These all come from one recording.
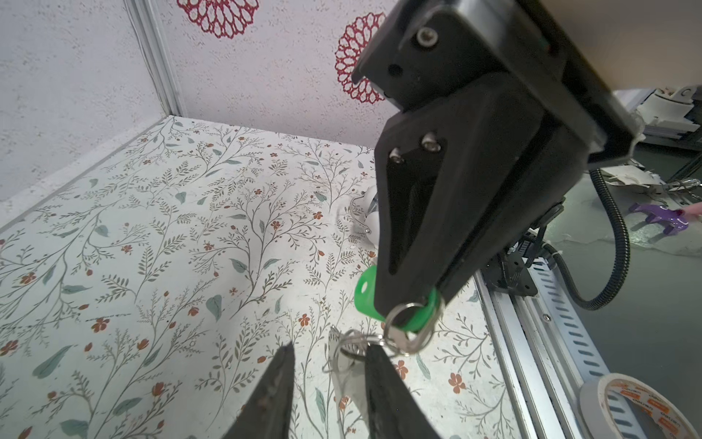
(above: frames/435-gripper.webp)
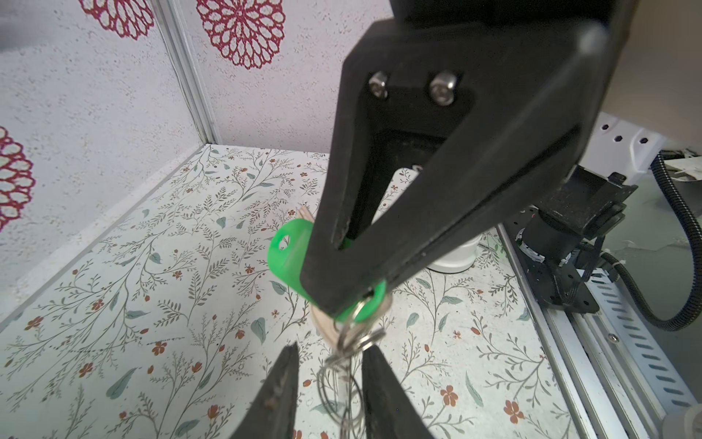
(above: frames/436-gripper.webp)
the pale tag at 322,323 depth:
0.071 metres.
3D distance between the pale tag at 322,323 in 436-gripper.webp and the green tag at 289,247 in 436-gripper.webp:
0.029 metres.
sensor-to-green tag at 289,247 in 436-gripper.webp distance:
0.089 metres.
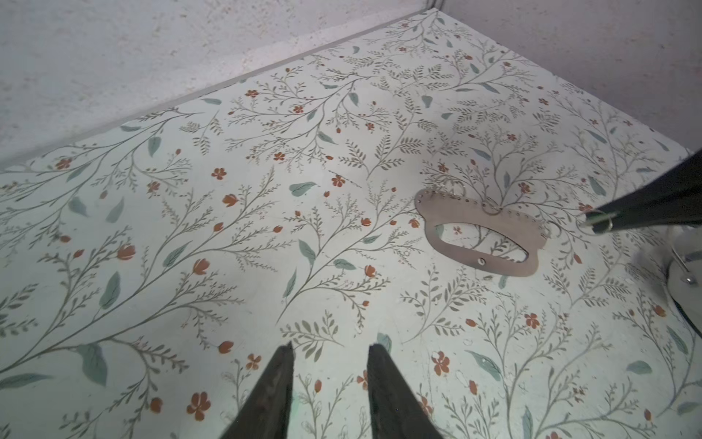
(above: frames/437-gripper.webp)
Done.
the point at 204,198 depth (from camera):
0.274 metres.
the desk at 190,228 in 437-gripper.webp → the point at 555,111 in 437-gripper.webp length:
0.566 metres.
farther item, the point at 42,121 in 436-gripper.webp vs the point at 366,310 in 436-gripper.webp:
The point at 42,121 in 436-gripper.webp.
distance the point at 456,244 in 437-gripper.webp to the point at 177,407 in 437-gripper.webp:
0.288 metres.
